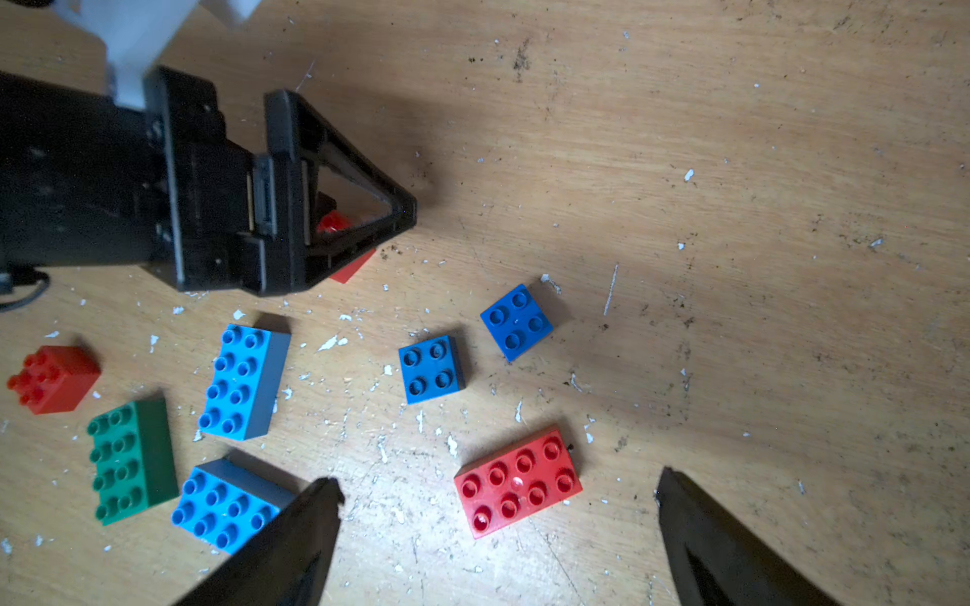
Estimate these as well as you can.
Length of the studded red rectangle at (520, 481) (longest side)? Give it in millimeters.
62 mm
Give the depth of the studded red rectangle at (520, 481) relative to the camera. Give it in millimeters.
179 mm
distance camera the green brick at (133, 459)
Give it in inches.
8.3 in
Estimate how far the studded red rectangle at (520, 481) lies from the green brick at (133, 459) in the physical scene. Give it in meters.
0.241 m
